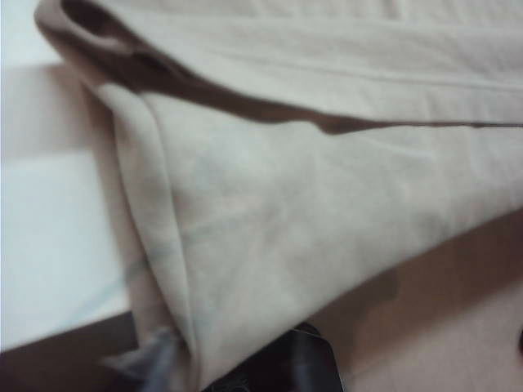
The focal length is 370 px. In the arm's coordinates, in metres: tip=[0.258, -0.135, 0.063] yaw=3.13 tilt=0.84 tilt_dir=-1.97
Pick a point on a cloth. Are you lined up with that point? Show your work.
Cloth: pixel (307, 143)
Where the gripper would land if it went straight down: (209, 335)
Offset right in the picture ≈ 0.038 m
Offset up in the picture ≈ 0.074 m
Picture right, in the arm's axes = (cos(yaw), sin(yaw)) = (cos(3.13), sin(3.13)) = (-1.000, 0.012)
Picture up, in the arm's axes = (-sin(yaw), cos(yaw)) = (-0.012, -1.000)
Move = offset right × picture right + offset up × picture up = 0.038 × (-1.000, 0.012) + 0.074 × (-0.012, -1.000) = (-0.039, -0.074) m
New position = tip + move = (0.258, -0.135) + (-0.039, -0.074) = (0.219, -0.209) m
Length of the move = √((-0.039)² + (-0.074)²) = 0.084 m
Lined up (within 0.02 m)? 0.084 ≥ 0.02, so no
